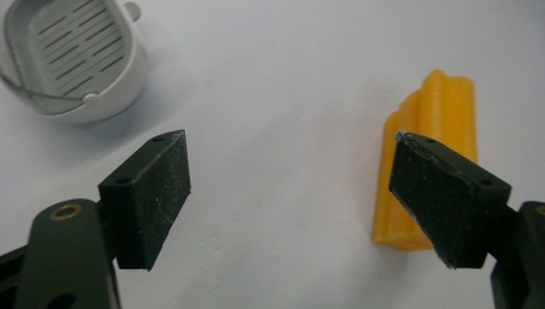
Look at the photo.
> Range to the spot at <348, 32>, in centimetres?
~28 cm
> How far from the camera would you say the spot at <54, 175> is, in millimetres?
~203 mm
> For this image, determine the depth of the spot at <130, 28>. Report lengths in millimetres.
~190 mm
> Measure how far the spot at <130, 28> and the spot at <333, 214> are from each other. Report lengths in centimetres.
~19 cm
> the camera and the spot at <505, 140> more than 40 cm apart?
no
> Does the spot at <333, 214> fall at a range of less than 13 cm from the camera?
no
